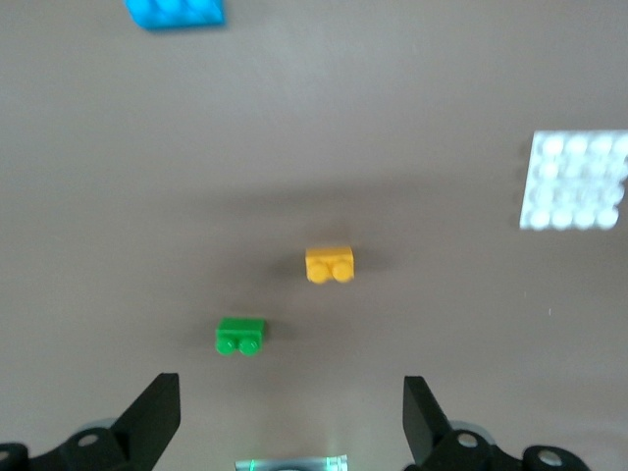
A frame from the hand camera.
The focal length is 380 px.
- How wide is the block at 328,264 from the gripper's point of view?
1: 11.8 cm
2: 42.9 cm
3: 22.5 cm
4: 6.2 cm
- 4
- Between the block at 328,264 and the blue brick, which is at greater depth?
1: the blue brick
2: the block
- 2
